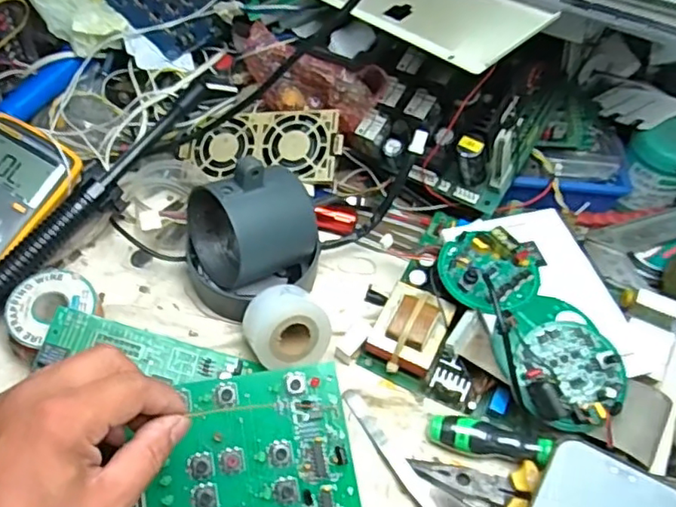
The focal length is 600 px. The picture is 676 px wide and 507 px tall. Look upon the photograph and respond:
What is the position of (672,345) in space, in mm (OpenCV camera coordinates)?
(231, 65, 463)

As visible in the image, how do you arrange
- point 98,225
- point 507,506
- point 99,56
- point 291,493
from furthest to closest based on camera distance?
point 99,56 → point 98,225 → point 507,506 → point 291,493

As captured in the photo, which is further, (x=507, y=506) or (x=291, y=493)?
(x=507, y=506)

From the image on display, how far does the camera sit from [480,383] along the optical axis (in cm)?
44.8

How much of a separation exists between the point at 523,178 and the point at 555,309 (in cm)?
12.9

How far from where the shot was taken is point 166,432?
0.299m

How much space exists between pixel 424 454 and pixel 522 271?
0.151 metres

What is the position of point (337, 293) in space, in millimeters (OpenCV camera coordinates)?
(-2, 33, 505)

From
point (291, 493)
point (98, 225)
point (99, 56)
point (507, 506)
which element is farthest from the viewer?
point (99, 56)

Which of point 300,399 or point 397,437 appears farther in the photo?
point 397,437

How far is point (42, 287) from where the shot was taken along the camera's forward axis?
0.436 m

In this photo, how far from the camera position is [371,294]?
506 mm

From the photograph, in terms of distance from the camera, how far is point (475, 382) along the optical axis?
44.8 centimetres

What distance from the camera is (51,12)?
0.553 metres

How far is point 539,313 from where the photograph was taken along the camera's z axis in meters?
0.454

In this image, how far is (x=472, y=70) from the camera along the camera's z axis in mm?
408

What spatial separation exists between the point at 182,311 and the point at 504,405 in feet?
0.826

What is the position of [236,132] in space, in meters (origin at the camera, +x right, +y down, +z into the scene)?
(-0.092, -0.109, 0.528)

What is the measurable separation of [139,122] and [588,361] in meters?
0.411

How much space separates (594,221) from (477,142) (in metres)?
0.157

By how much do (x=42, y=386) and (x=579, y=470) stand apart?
1.067 feet

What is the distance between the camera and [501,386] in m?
0.445

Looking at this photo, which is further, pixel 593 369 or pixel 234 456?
pixel 593 369
